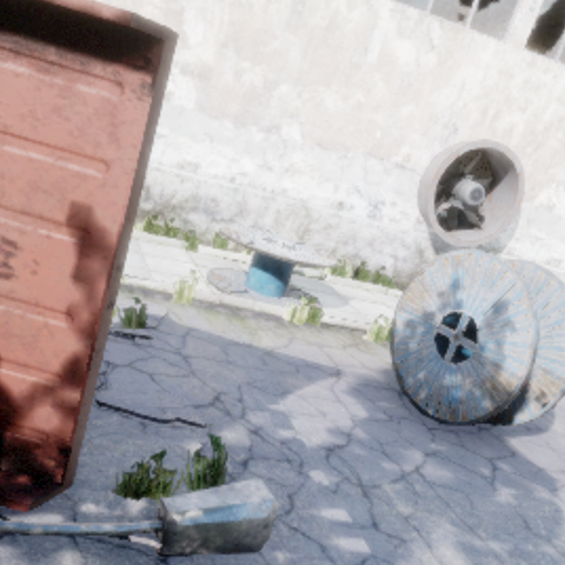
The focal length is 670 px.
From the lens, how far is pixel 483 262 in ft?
26.4

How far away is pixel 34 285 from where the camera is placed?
414 cm

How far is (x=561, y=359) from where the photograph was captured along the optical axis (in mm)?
8014

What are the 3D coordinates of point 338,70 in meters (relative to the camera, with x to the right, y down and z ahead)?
(1.01, -4.04, 13.69)

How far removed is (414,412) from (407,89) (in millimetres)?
7996

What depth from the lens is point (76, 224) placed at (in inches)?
160

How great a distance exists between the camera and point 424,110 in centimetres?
1449

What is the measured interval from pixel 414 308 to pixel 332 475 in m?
3.23

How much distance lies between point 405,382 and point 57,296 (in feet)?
18.3

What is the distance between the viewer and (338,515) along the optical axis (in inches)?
217

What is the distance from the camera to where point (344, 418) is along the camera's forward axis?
7.54 metres

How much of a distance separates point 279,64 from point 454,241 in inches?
205

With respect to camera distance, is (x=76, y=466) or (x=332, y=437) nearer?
(x=76, y=466)

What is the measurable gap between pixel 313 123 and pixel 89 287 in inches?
407

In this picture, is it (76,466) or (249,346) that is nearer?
(76,466)

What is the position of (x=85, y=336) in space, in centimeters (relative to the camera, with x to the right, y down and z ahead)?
(-128, 36, 423)

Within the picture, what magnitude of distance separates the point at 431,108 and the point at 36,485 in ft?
39.9

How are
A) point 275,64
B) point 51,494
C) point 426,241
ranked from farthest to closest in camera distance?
point 426,241 → point 275,64 → point 51,494

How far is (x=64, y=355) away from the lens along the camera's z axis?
4260mm

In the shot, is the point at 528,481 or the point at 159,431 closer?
the point at 159,431

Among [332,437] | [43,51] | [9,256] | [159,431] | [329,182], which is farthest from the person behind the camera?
[329,182]

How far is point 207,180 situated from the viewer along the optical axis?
534 inches

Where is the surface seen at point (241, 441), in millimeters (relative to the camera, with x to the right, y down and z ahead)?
(-403, 1516, 6231)
